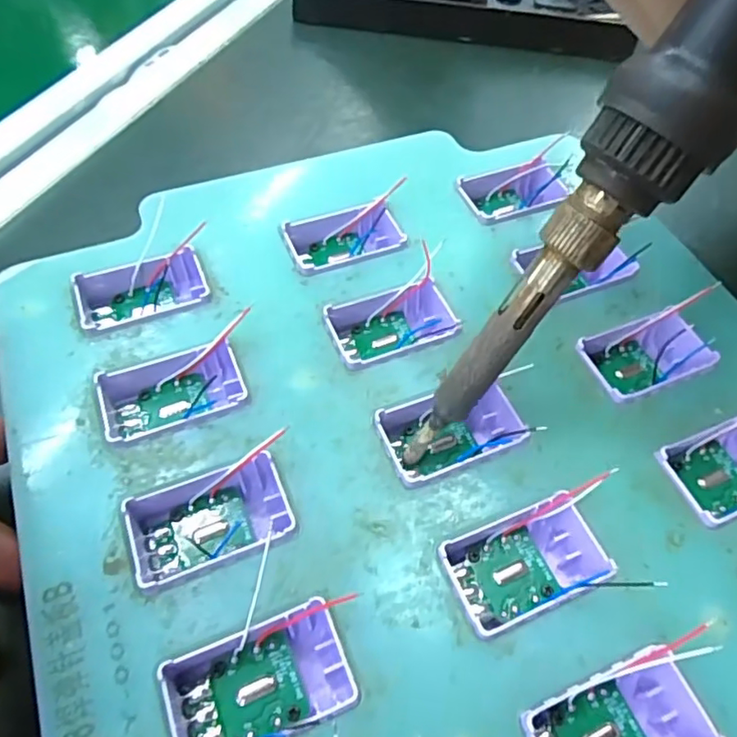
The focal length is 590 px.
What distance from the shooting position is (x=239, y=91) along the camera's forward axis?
0.831ft

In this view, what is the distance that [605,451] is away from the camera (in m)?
0.13

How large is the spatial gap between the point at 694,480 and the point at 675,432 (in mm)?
13

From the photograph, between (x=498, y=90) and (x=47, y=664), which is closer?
(x=47, y=664)

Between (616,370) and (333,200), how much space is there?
0.09 m

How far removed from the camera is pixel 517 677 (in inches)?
4.21

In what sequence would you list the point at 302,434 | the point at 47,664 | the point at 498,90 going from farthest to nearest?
1. the point at 498,90
2. the point at 302,434
3. the point at 47,664

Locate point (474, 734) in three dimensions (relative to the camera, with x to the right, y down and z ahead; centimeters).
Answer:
(1.8, 6.3, 10.1)

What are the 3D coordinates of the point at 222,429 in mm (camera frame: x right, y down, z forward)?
(-32, 13, 130)

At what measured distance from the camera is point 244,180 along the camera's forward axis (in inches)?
6.89

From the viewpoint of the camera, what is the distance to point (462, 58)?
0.28 m

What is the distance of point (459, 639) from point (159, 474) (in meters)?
0.07

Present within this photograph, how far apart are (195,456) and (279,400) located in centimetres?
2.2

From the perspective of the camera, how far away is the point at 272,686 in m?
0.11

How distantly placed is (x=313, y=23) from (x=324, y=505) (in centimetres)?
24.9

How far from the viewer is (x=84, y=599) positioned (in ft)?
0.36

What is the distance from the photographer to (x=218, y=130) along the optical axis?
0.24 m

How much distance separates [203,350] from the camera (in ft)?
0.46

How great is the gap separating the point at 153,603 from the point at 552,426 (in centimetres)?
9.1

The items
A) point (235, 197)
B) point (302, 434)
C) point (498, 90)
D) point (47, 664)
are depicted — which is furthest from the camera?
point (498, 90)

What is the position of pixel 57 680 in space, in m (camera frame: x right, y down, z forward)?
(-0.053, 0.054, 0.102)

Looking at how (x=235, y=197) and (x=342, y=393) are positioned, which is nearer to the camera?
(x=342, y=393)
